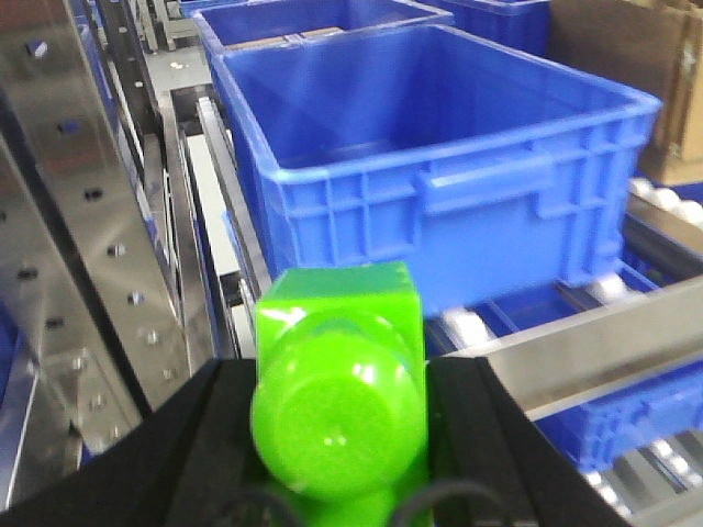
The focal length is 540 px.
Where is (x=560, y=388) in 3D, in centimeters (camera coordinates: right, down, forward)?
(19.1, 12.8, 47.0)

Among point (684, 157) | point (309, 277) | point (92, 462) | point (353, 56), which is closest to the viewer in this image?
point (92, 462)

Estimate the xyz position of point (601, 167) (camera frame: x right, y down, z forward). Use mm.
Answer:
(209, -57, 435)

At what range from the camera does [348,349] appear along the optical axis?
8.9 cm

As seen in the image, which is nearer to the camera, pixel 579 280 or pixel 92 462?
pixel 92 462

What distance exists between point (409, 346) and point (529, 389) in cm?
40.1

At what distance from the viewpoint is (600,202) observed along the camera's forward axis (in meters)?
0.450

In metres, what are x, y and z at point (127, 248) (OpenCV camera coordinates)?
(-0.147, 0.007, 0.384)

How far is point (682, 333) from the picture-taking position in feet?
1.597

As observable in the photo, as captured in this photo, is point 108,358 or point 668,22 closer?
point 108,358

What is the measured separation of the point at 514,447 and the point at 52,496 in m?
0.064

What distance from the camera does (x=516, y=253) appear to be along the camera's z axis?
1.513 feet

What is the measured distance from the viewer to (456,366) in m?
0.105

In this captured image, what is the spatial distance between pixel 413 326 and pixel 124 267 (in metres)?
0.335

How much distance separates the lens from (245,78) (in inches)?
27.74

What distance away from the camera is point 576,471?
77mm

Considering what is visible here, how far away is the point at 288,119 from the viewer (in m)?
0.744

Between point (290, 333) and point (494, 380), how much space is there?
0.039 meters

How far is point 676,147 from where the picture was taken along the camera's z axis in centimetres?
59.7

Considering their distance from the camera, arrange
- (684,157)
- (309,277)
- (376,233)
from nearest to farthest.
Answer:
1. (309,277)
2. (376,233)
3. (684,157)

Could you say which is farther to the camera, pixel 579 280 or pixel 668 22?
pixel 668 22

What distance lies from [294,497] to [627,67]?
733 mm

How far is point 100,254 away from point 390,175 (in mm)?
209
